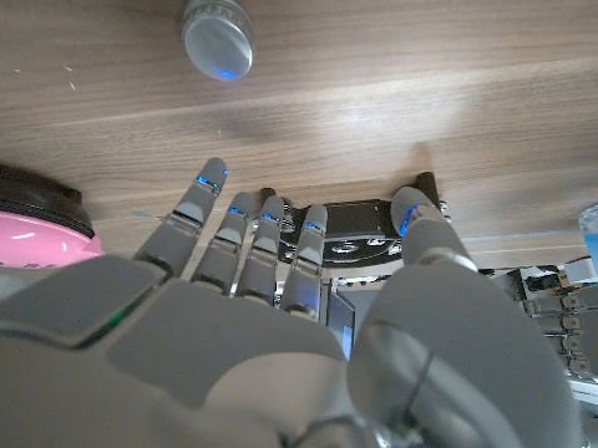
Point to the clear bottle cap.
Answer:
(219, 39)

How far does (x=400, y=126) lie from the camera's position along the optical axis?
222 mm

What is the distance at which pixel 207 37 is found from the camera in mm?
142

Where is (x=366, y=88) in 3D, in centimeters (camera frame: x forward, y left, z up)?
(18.9, -4.7, 8.5)

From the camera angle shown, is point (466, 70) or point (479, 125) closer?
point (466, 70)

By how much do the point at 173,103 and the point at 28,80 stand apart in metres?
0.08

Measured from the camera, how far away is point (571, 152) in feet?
0.84

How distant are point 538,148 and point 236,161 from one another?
281 millimetres

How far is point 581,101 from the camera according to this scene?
0.20 meters

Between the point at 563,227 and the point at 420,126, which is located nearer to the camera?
the point at 420,126

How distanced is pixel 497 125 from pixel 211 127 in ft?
0.76

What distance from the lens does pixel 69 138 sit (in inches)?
9.10

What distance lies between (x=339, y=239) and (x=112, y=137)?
0.24 metres

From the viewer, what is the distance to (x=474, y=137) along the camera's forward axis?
0.770ft

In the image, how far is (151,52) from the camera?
16.5 centimetres

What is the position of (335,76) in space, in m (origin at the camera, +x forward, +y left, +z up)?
(0.180, -0.024, 0.088)

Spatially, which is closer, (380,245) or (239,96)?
(239,96)

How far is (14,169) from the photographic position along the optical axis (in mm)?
271
